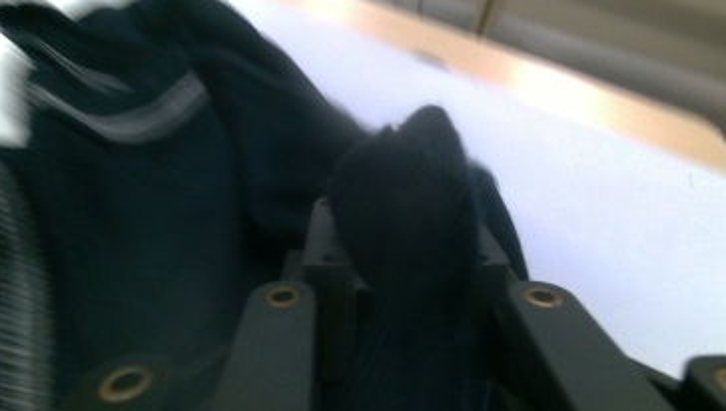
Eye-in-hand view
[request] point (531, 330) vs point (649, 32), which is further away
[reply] Point (649, 32)
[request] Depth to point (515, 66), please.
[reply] About 39.8 cm
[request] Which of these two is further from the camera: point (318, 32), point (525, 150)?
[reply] Point (318, 32)
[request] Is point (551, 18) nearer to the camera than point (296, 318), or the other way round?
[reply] Point (296, 318)
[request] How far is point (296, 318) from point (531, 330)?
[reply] About 3.5 cm
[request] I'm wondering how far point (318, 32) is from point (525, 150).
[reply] About 18.9 cm
